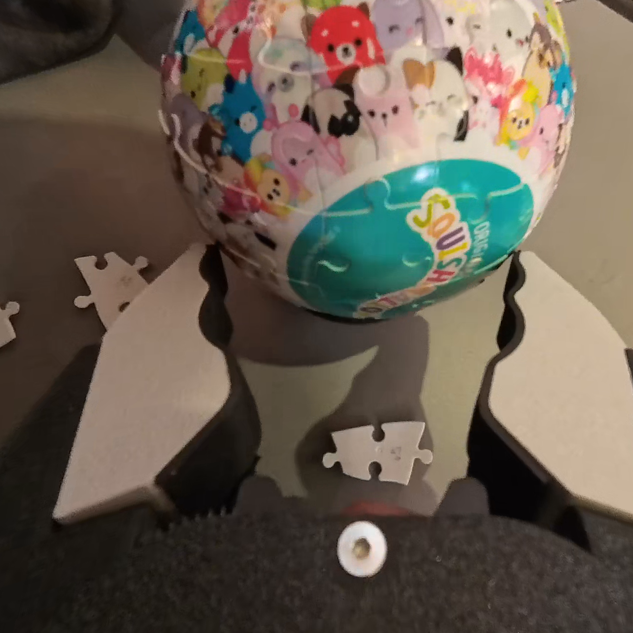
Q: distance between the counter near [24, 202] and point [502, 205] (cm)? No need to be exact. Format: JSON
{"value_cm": 23}
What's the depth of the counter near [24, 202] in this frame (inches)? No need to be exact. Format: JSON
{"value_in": 8}
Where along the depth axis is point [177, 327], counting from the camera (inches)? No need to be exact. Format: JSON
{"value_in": 4}
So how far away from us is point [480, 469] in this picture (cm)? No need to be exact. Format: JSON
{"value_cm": 7}
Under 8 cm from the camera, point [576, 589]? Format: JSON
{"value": true}
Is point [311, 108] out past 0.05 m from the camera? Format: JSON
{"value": true}
